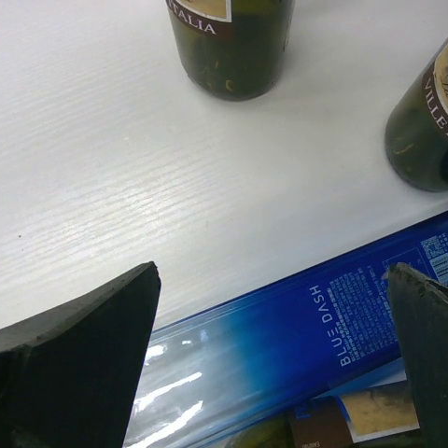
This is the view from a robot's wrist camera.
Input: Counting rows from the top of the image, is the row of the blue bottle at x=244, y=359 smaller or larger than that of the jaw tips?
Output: The row number is larger for the blue bottle at x=244, y=359.
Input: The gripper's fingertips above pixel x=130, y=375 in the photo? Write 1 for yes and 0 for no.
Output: 1.
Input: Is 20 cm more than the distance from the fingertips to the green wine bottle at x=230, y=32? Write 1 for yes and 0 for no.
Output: 1
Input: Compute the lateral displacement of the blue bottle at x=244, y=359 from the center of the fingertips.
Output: It comes to 1.4 cm left.
